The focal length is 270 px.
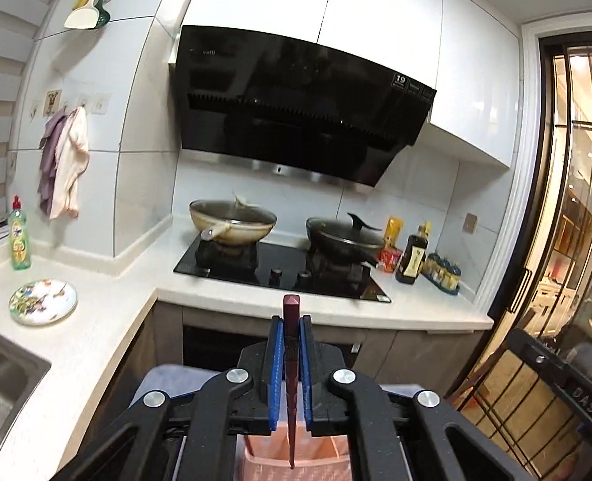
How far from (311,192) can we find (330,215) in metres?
0.153

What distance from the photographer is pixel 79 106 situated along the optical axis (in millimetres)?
506

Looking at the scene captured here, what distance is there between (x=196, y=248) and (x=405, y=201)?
1.044 m

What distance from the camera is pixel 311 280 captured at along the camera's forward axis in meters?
0.965

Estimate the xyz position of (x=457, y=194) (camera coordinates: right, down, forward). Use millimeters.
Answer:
(906, -264, 1320)

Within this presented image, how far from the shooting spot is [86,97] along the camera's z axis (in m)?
0.503

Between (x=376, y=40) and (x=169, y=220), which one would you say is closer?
(x=376, y=40)

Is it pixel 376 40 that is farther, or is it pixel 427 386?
pixel 427 386

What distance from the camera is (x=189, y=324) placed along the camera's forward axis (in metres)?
0.753

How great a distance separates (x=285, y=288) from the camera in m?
0.865

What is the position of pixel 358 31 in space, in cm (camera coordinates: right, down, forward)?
(21.6, -71.5, 70.7)

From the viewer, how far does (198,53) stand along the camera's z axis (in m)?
0.685

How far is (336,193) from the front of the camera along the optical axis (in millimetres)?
1286

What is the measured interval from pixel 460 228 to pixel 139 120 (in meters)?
1.496

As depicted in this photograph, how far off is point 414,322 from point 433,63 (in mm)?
952

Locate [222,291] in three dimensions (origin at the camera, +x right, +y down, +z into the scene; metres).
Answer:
(-0.214, 0.148, 0.763)

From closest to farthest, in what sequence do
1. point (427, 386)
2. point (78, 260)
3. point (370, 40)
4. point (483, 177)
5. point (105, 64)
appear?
1. point (105, 64)
2. point (78, 260)
3. point (370, 40)
4. point (427, 386)
5. point (483, 177)

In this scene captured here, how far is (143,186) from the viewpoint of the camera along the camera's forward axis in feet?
2.612

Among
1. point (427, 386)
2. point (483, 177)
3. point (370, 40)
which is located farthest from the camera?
point (483, 177)

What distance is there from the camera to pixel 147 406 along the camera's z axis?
55mm

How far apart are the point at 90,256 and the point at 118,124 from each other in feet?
1.259

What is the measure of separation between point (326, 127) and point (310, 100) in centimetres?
18.4

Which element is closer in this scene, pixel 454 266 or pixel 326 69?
pixel 326 69
